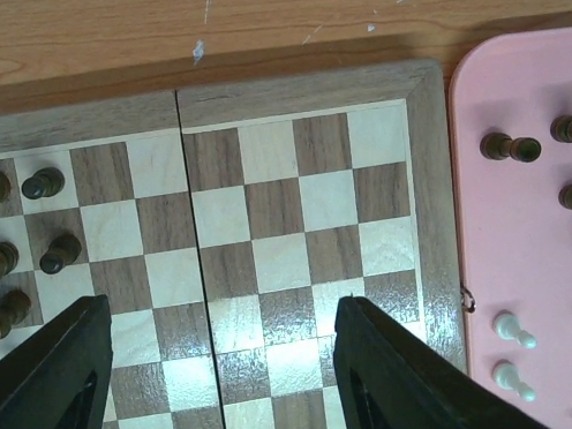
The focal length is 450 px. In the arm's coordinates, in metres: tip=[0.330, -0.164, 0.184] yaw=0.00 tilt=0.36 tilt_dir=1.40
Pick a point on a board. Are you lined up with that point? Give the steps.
Board: at (230, 208)
Where the gripper would land: (207, 204)
Offset right in the picture ≈ 0.012 m
Offset up in the picture ≈ -0.002 m
Picture right, in the arm's axes = (cos(yaw), sin(yaw)) = (cos(0.00), sin(0.00)) = (1.000, 0.000)
Picture up, in the arm's axes = (-sin(yaw), cos(yaw)) = (0.000, 1.000)
Move = offset right × picture right + offset up × picture up = 0.012 × (1.000, 0.000) + (-0.002) × (0.000, 1.000) = (0.012, -0.002) m
Goal = tip + move = (0.330, -0.164) + (0.012, -0.002) = (0.342, -0.166) m
Distance to move = √(0.012² + (-0.002)²) = 0.012 m
Lined up (within 0.02 m)? 0.012 < 0.02, so yes
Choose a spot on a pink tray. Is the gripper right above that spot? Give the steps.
Pink tray: at (521, 81)
Where the gripper would land: (207, 204)
Offset right in the picture ≈ 0.188 m
Offset up in the picture ≈ 0.067 m
Picture right, in the arm's axes = (cos(yaw), sin(yaw)) = (cos(0.00), sin(0.00)) = (1.000, 0.000)
Picture up, in the arm's axes = (-sin(yaw), cos(yaw)) = (0.000, 1.000)
Move = offset right × picture right + offset up × picture up = 0.188 × (1.000, 0.000) + 0.067 × (0.000, 1.000) = (0.188, 0.067) m
Goal = tip + move = (0.330, -0.164) + (0.188, 0.067) = (0.518, -0.097) m
Distance to move = √(0.188² + 0.067²) = 0.200 m
Lined up (within 0.02 m)? 0.200 ≥ 0.02, so no
